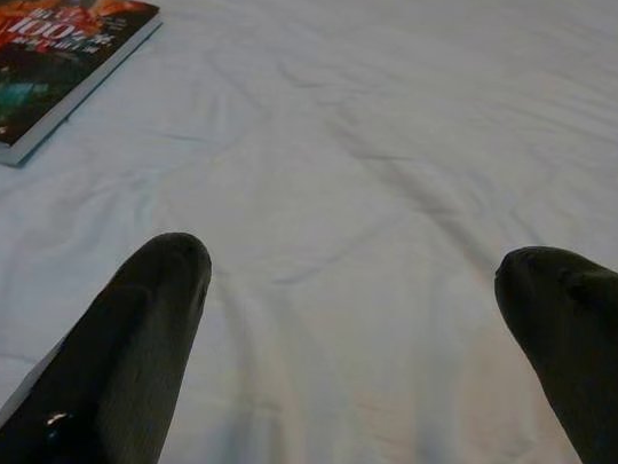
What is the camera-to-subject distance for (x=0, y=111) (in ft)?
0.87

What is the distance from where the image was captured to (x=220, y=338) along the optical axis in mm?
199

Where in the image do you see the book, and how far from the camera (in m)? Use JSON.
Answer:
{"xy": [31, 61], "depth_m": 0.307}

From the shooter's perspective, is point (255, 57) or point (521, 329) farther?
point (255, 57)

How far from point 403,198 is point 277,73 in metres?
0.14

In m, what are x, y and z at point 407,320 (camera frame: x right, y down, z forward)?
(0.045, 0.040, 0.211)

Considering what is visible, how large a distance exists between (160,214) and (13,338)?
3.28 inches

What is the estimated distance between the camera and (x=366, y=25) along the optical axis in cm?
40.1

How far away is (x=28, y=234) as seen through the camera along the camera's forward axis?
0.22m

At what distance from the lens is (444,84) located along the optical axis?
346mm

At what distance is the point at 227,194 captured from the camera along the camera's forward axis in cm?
25.2

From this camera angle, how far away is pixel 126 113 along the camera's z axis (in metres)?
0.29

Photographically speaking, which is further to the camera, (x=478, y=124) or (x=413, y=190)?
(x=478, y=124)

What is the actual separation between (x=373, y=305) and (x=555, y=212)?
0.13 m

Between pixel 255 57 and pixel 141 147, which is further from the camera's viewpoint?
pixel 255 57

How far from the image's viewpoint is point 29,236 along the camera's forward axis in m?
0.22

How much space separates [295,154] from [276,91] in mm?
69

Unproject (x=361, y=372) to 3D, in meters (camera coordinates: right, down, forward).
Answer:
(0.022, 0.059, 0.196)
